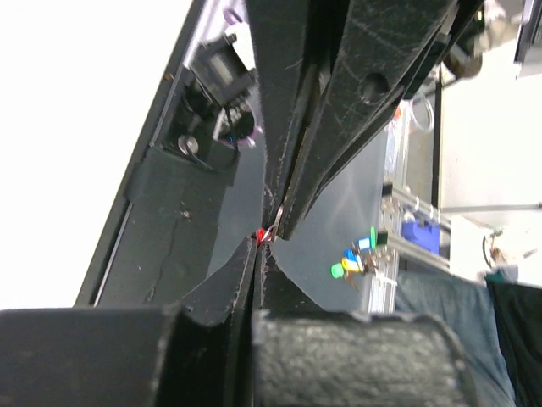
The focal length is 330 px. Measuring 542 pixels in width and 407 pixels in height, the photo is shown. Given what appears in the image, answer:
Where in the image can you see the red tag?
(261, 234)

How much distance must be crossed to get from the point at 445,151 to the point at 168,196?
7.938ft

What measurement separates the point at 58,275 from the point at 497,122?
253.8cm

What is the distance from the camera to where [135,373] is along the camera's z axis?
0.030 meters

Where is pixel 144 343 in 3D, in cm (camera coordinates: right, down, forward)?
(-1.2, 1.3, 3.2)

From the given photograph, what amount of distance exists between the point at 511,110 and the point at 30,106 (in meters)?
2.532

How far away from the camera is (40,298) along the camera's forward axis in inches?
15.05

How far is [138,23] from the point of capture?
0.499 metres

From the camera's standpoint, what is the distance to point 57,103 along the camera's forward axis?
1.382ft

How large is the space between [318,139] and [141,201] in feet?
1.327

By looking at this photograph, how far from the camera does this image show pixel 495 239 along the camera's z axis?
817 millimetres

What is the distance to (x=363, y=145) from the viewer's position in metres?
0.151

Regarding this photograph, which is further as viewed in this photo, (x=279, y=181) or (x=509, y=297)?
(x=509, y=297)

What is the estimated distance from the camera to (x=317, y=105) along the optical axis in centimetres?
11.2

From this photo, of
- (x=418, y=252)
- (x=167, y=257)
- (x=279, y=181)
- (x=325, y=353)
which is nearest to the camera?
(x=325, y=353)

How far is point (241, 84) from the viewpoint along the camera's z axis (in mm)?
416

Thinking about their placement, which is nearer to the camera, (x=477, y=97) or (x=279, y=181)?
(x=279, y=181)

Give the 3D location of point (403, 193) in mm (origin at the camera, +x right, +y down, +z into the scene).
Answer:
(316, -32, 781)
